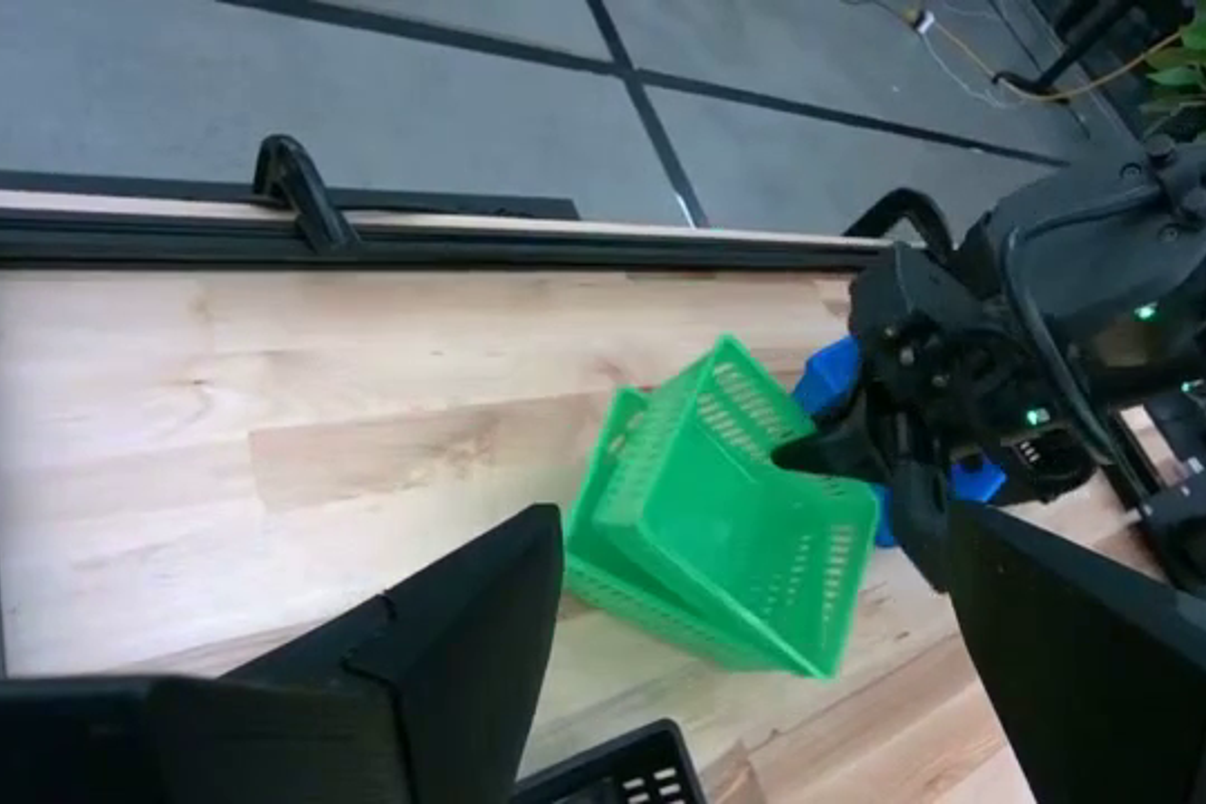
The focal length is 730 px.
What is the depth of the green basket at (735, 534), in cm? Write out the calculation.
Physical size ≈ 15.5 cm
Edge pixels: (601, 446), (866, 560)
Size in pixels = √((866 - 601)² + (560 - 446)²) = 288 px
Depth = focal length × physical size / size in pixels = 730 × 15.5 / 288 = 39.3 cm
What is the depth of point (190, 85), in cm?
132.4
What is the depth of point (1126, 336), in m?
0.264
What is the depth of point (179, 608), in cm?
29.1
